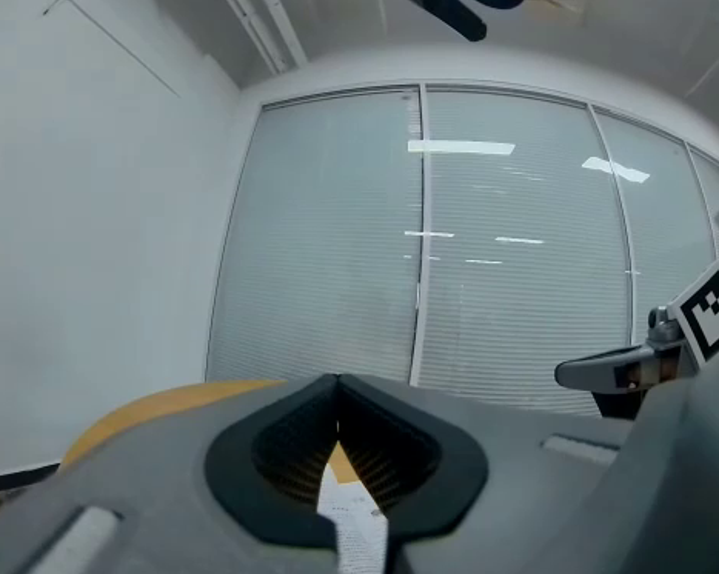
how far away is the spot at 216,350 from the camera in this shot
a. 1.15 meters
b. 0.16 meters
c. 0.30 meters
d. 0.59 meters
a.
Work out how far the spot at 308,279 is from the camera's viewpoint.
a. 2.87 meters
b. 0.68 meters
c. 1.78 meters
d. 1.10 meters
d.
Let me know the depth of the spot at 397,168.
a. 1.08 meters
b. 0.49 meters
a.
